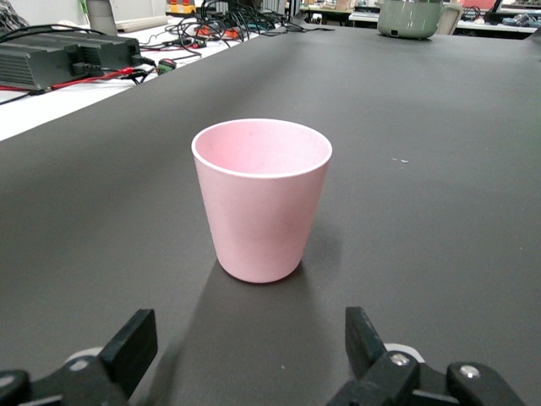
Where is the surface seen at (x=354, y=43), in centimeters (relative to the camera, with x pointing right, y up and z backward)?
(28.8, 57.7, -115.2)

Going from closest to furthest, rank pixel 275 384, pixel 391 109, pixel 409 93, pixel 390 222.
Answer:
pixel 275 384 → pixel 390 222 → pixel 391 109 → pixel 409 93

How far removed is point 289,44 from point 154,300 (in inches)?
40.74

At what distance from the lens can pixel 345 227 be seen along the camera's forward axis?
0.25 meters

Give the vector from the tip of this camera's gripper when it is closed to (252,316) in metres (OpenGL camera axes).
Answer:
(-0.001, 0.001, -0.017)

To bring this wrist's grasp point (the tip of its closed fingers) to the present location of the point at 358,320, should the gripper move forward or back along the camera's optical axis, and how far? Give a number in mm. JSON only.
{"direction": "back", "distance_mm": 30}

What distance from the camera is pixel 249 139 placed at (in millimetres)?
205

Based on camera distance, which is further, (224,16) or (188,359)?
(224,16)

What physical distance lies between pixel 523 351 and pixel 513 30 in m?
2.96

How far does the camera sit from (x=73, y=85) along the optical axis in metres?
0.57

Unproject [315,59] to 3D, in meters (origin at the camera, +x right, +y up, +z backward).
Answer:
(0.110, 0.382, -0.848)

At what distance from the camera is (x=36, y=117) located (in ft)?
1.42

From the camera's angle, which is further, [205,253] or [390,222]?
[390,222]

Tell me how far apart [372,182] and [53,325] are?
0.885 ft

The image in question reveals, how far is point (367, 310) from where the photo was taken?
0.19 metres

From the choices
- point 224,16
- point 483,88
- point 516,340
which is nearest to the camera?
point 516,340

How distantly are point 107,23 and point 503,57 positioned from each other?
1.28 metres

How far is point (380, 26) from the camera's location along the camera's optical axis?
1.39m

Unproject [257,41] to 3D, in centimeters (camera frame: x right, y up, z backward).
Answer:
(-5.3, 55.0, -108.3)

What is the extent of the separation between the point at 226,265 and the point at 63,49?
22.17 inches

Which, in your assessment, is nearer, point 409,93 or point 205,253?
point 205,253

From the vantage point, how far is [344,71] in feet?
2.43

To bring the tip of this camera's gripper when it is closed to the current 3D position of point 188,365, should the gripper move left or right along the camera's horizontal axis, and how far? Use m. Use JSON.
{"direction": "left", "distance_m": 0.030}

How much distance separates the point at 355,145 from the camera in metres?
0.39

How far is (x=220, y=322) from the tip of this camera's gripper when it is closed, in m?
0.02

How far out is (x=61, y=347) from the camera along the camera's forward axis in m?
0.16
